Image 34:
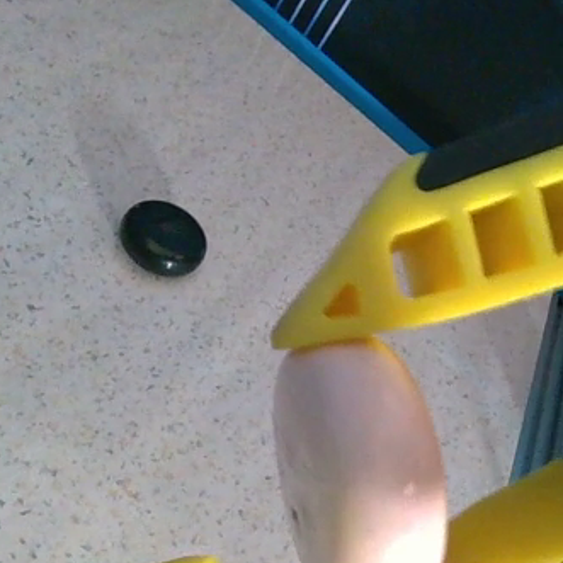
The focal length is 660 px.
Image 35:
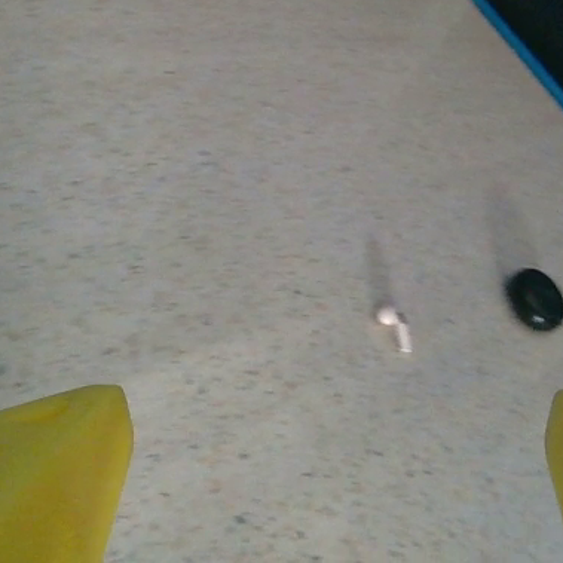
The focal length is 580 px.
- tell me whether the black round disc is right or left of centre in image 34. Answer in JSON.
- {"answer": "left"}
